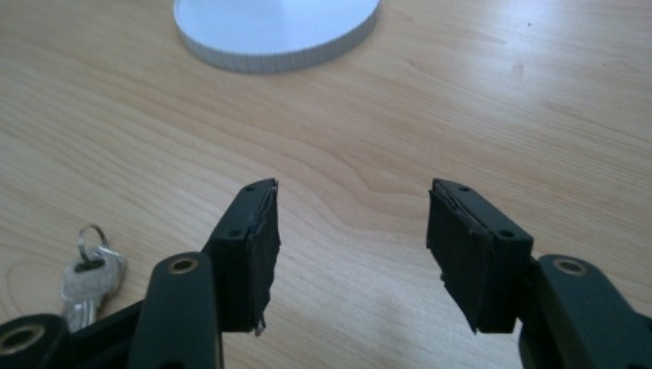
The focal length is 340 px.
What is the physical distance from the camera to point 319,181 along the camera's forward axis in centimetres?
18.9

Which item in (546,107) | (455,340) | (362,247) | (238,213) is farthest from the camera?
(546,107)

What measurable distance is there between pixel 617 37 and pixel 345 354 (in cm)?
28.6

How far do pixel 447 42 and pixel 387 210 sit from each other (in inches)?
5.95

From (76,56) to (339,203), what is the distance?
25.1cm

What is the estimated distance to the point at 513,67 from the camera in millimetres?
230

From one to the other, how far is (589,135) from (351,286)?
6.56 inches

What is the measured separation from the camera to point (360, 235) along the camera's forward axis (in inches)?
6.70

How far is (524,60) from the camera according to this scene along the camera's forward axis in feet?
0.766

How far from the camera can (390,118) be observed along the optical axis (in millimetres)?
211

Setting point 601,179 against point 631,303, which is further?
point 601,179

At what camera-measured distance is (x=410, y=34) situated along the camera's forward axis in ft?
0.842

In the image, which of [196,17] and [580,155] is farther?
[196,17]

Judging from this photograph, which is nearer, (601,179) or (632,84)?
(601,179)

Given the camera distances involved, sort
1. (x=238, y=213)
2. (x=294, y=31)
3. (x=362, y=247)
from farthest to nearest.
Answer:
(x=294, y=31)
(x=362, y=247)
(x=238, y=213)

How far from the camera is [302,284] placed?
0.158 meters

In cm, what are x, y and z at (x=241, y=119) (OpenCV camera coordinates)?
(-5.5, -4.2, 21.8)

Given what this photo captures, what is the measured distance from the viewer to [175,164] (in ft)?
0.660

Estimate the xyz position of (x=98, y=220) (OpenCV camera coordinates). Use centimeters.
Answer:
(-12.5, 2.0, 18.3)

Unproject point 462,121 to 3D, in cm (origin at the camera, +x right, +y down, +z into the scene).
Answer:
(8.4, -3.9, 20.7)

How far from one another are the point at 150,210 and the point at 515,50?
10.39 inches

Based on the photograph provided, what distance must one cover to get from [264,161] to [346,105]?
66mm

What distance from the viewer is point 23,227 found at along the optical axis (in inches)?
7.22
